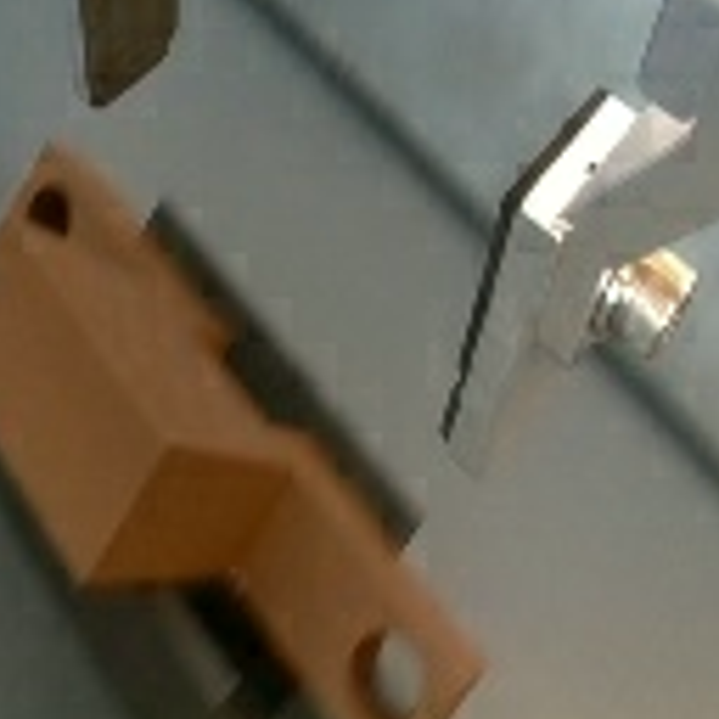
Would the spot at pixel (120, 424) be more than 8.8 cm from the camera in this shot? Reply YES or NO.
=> YES
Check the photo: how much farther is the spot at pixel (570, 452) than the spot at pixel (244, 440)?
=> ~13.6 cm
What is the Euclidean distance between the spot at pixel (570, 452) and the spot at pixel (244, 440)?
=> ~17.4 cm
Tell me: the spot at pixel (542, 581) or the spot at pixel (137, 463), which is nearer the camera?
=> The spot at pixel (137, 463)
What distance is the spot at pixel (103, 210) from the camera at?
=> ~26.6 cm
